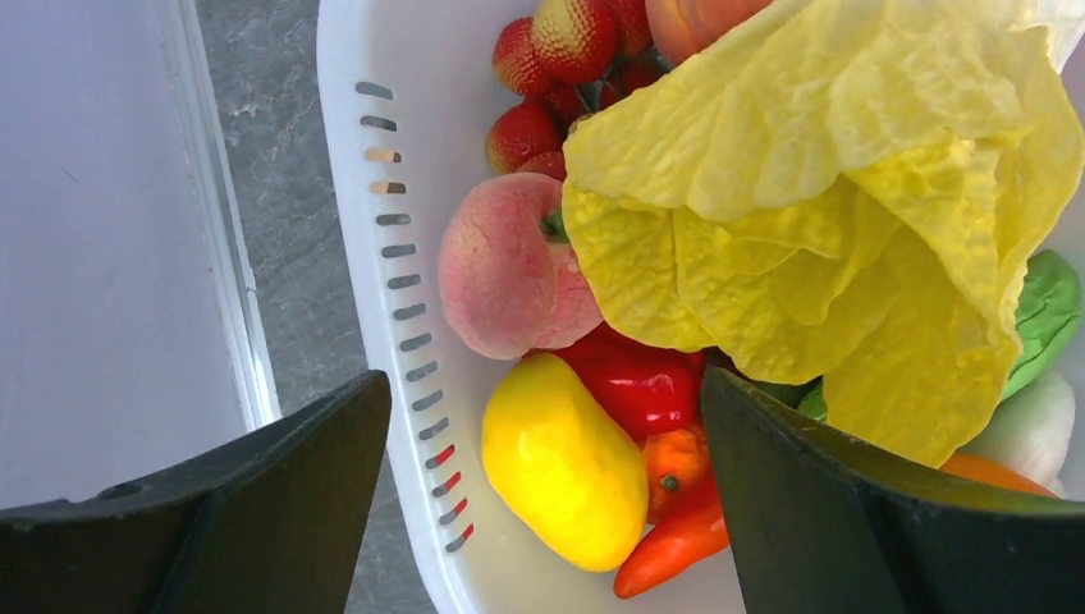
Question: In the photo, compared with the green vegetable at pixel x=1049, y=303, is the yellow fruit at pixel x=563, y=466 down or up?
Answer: down

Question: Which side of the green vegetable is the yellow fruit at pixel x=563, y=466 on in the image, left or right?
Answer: left

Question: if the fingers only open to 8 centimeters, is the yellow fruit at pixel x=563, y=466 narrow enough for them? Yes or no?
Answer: yes

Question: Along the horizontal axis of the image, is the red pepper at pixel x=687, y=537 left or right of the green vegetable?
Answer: left

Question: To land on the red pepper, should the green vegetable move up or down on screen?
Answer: down

